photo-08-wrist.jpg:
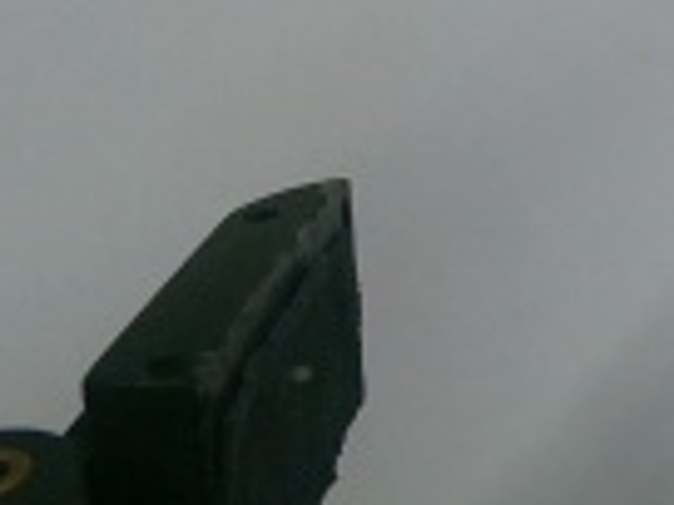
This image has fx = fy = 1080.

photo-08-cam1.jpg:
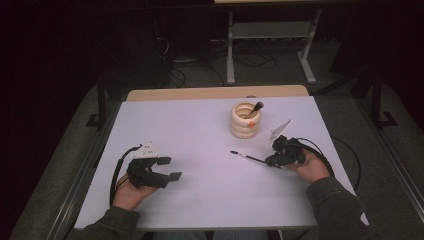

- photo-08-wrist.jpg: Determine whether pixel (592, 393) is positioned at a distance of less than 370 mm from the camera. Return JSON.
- {"estimate": true}
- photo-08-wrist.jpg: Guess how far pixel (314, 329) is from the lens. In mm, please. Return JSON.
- {"estimate_mm": 89}
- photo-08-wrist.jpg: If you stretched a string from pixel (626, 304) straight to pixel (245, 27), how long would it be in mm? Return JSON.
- {"estimate_mm": 93}
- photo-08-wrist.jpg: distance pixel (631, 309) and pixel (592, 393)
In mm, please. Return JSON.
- {"estimate_mm": 17}
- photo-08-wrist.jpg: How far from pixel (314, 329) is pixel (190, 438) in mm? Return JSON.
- {"estimate_mm": 19}
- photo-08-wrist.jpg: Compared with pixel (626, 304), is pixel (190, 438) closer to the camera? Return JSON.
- {"estimate": true}
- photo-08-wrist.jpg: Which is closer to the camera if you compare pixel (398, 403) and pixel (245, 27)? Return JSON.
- {"estimate": "pixel (398, 403)"}
